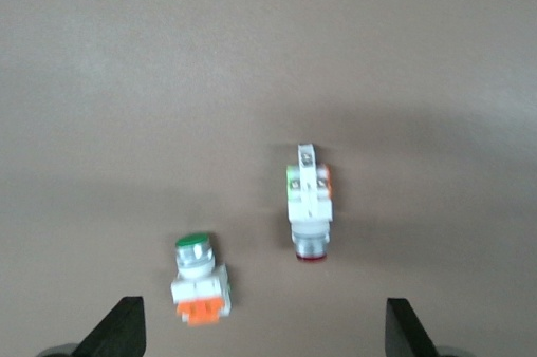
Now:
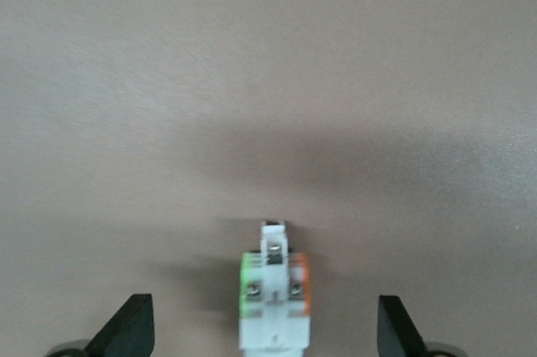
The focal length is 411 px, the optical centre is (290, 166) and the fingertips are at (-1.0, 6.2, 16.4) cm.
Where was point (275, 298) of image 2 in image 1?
[309, 188]
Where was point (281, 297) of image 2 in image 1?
[313, 187]
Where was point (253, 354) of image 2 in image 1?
[297, 225]
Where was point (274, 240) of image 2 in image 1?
[306, 152]
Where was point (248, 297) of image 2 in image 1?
[292, 188]
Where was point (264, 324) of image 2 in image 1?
[303, 205]
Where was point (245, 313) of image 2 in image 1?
[290, 198]
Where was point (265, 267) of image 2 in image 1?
[302, 169]
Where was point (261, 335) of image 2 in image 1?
[301, 212]
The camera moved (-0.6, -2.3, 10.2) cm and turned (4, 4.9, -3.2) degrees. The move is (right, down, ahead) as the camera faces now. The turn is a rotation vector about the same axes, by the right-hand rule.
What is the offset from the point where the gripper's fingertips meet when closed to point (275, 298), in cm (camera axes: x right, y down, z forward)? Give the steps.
Match in image 1: (309, 188)
Lens distortion: small
Without the rotation = (309, 188) rotated by (-4, -4.9, 3.2) degrees = (272, 217)
Disparity in y = 217 - 298 = -81 px
Pixels from centre = 217 - 166 = 51 px
Depth = (focal length * move down - pixels from centre * move ahead) / disparity = (411 * (-2.3) - 51 * 10.2) / (-81) = (-945.3 - 520.2) / (-81) = -1465.5 / (-81) = 18.1 cm
Right of the camera = (x - centre x) * depth / focal length = (275 - 290) * 18.1 / 411 = -0.7 cm
Down from the camera = (y - centre y) * depth / focal length = (298 - 166) * 18.1 / 411 = 5.8 cm
Offset = (right, down, depth) - fingertips = (-0.7, 5.8, 18.1) - (-1.0, 6.2, 16.4) = (0.3, -0.4, 1.7) cm
Between the fingers? no
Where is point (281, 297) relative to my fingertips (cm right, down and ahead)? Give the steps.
Match in image 1: (313, 187)
Lens distortion: small
Without the rotation = (313, 187) rotated by (-4, -4.9, 3.2) degrees = (276, 216)
Disparity in y = 216 - 297 = -81 px
Pixels from centre = 216 - 166 = 50 px
Depth = (focal length * move down - pixels from centre * move ahead) / disparity = (411 * (-2.3) - 50 * 10.2) / (-81) = (-945.3 - 510) / (-81) = -1455.3 / (-81) = 18.0 cm
Right of the camera = (x - centre x) * depth / focal length = (281 - 290) * 18.0 / 411 = -0.4 cm
Down from the camera = (y - centre y) * depth / focal length = (297 - 166) * 18.0 / 411 = 5.7 cm
Offset = (right, down, depth) - fingertips = (-0.4, 5.7, 18.0) - (-1.0, 6.2, 16.4) = (0.6, -0.5, 1.6) cm
Between the fingers? no
